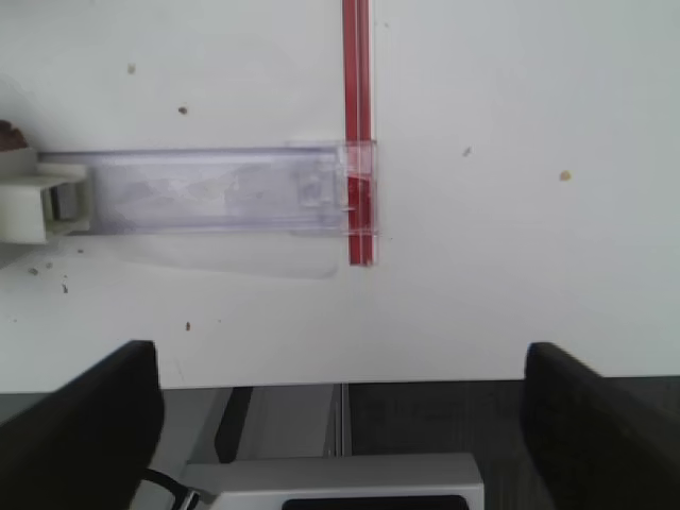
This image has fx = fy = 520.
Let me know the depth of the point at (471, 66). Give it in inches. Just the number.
8.1
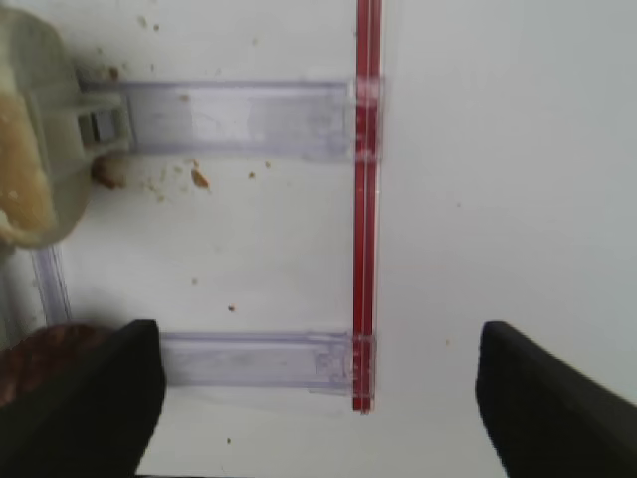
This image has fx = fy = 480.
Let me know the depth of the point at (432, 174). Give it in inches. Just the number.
9.0
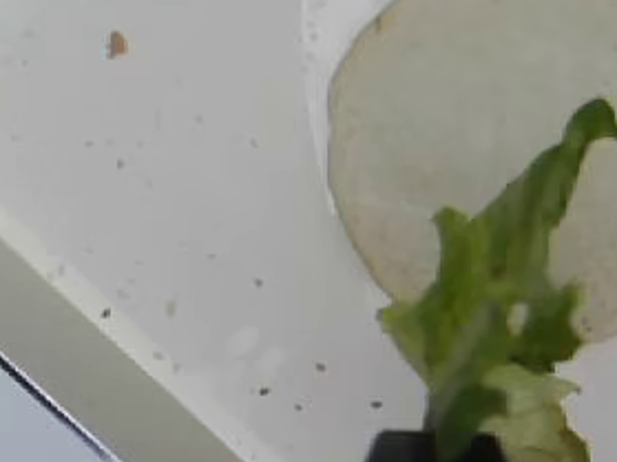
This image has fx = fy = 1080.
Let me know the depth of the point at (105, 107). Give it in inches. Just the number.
10.9
